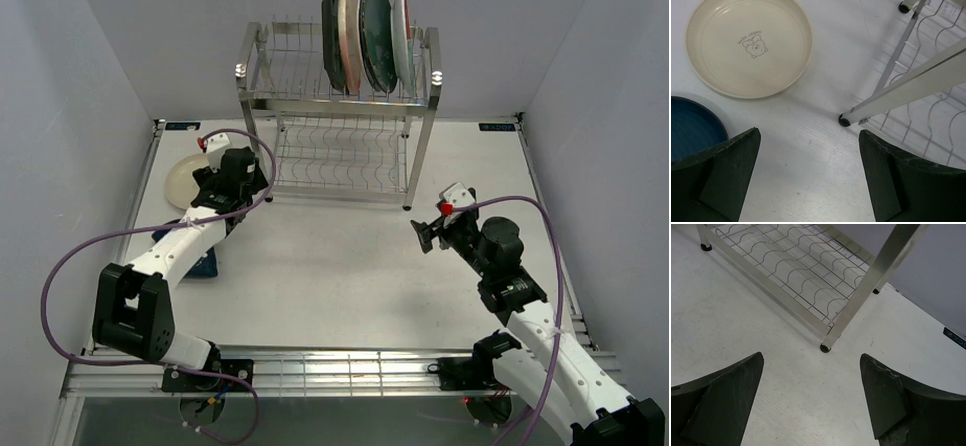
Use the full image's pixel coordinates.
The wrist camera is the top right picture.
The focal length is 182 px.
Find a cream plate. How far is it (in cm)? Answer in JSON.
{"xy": [748, 46], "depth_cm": 30.4}
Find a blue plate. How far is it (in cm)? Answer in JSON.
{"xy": [691, 125], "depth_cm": 26.9}
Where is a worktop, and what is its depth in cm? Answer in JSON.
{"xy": [804, 185], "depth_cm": 28.4}
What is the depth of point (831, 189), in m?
0.287
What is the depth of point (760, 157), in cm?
28.2
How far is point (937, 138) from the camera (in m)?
0.320
